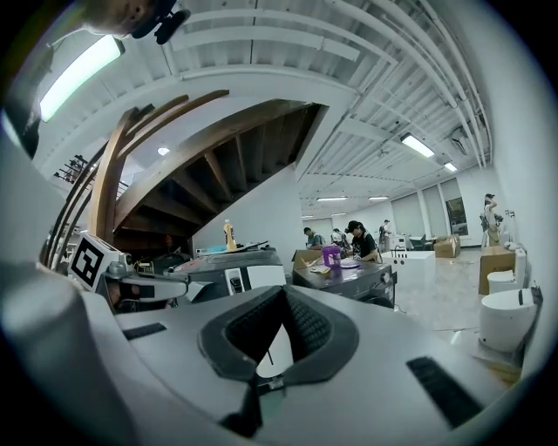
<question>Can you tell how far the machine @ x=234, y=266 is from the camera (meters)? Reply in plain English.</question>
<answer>In camera coordinates, the machine @ x=234, y=266 has a depth of 0.64 m.</answer>
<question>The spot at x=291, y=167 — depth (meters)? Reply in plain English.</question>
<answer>Seen from the camera, the spot at x=291, y=167 lies at a depth of 2.27 m.</answer>
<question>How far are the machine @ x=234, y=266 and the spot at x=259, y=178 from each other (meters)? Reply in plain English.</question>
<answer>The Euclidean distance from the machine @ x=234, y=266 to the spot at x=259, y=178 measures 1.57 m.</answer>
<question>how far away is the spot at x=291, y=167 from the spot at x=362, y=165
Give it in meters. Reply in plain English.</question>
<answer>The actual distance between the spot at x=362, y=165 and the spot at x=291, y=167 is close to 1.85 m.</answer>
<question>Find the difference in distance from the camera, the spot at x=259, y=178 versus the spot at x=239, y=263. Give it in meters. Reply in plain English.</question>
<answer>From the camera, the spot at x=259, y=178 is more distant than the spot at x=239, y=263 by 1.25 m.</answer>
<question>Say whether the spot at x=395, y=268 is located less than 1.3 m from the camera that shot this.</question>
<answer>nope</answer>
